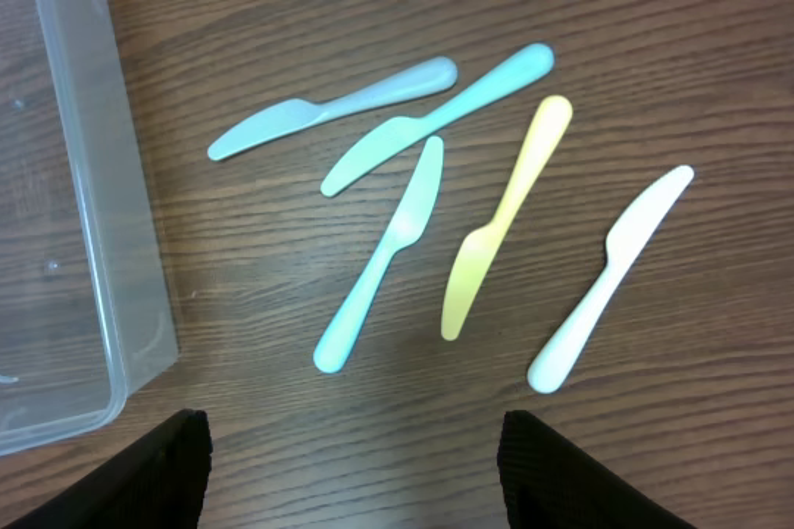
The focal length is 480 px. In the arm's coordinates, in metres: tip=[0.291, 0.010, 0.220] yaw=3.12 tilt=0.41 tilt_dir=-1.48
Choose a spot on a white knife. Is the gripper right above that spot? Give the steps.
White knife: at (638, 221)
Where the gripper would land: (363, 307)
Gap right in the image ~ 0.177 m
Gap up in the image ~ 0.059 m
Image right, in the arm's axes = (cos(yaw), sin(yaw)) = (cos(3.12), sin(3.12)) = (-1.000, 0.022)
Image up, in the arm's axes = (-sin(yaw), cos(yaw)) = (-0.022, -1.000)
Move = gap right * image right + gap up * image up = 0.177 * (-1.000, 0.022) + 0.059 * (-0.022, -1.000) = (-0.178, -0.055) m
Target = tip + move = (0.291, 0.010) + (-0.178, -0.055) = (0.113, -0.045) m
Length of the move = sqrt((-0.178)**2 + (-0.055)**2) = 0.186 m
Lined up (within 0.02 m)? 0.186 >= 0.02, so no
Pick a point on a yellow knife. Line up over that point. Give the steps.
Yellow knife: at (553, 112)
Where the gripper would land: (363, 307)
Gap right in the image ~ 0.121 m
Gap up in the image ~ 0.129 m
Image right, in the arm's axes = (cos(yaw), sin(yaw)) = (cos(3.12), sin(3.12)) = (-1.000, 0.022)
Image up, in the arm's axes = (-sin(yaw), cos(yaw)) = (-0.022, -1.000)
Move = gap right * image right + gap up * image up = 0.121 * (-1.000, 0.022) + 0.129 * (-0.022, -1.000) = (-0.124, -0.126) m
Target = tip + move = (0.291, 0.010) + (-0.124, -0.126) = (0.167, -0.116) m
Length of the move = sqrt((-0.124)**2 + (-0.126)**2) = 0.177 m
Lined up already (within 0.02 m)? 0.177 >= 0.02, so no
